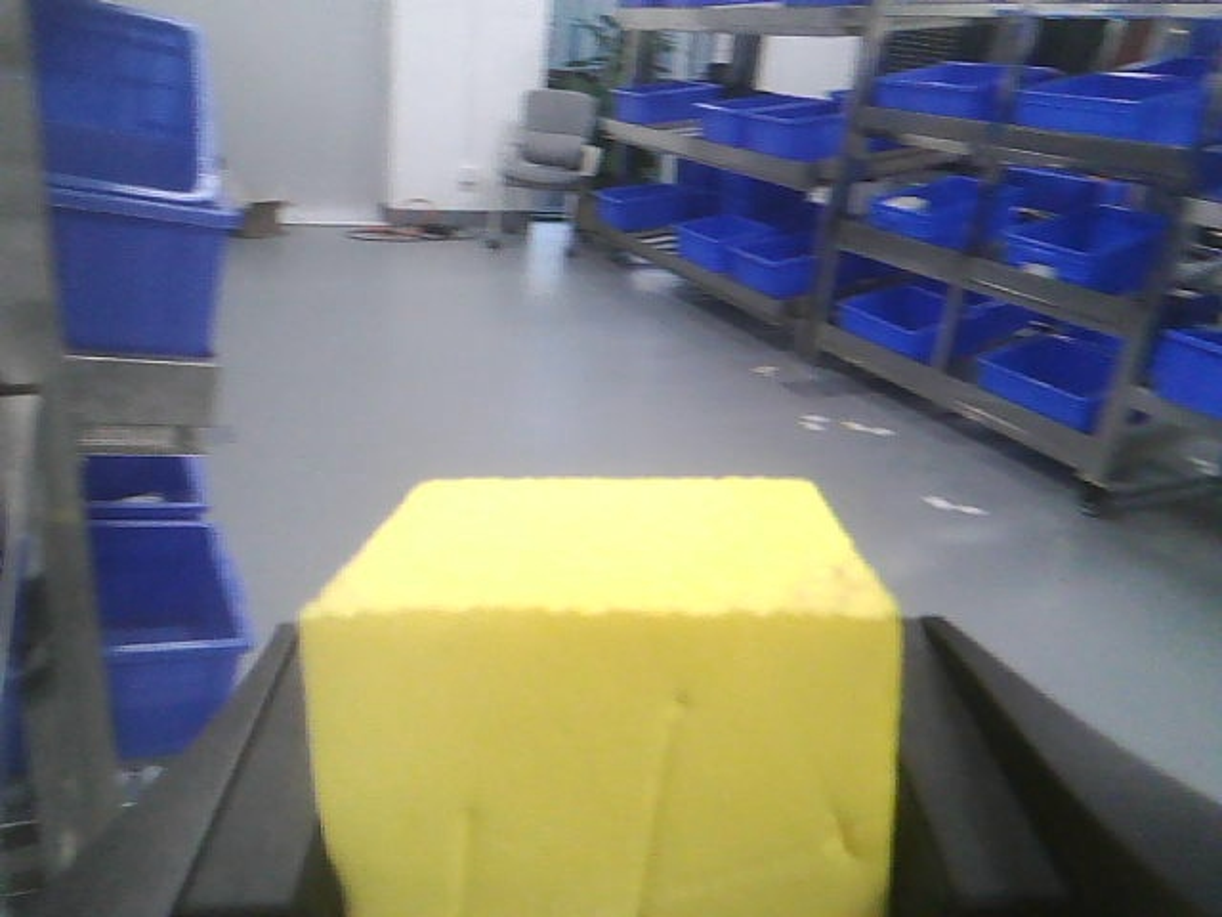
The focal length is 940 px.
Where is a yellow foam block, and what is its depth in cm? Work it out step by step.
Position in the image: (602, 717)
Opposite edges: (306, 697), (900, 697)
Size in the image = 900 - 306 = 594 px
Actual size ≈ 5.0 cm
Depth = focal length × actual size / size in the image = 940 × 5.0 / 594 = 7.9 cm
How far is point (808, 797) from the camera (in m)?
0.079
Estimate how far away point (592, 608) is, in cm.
7.5
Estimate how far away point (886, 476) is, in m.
2.909
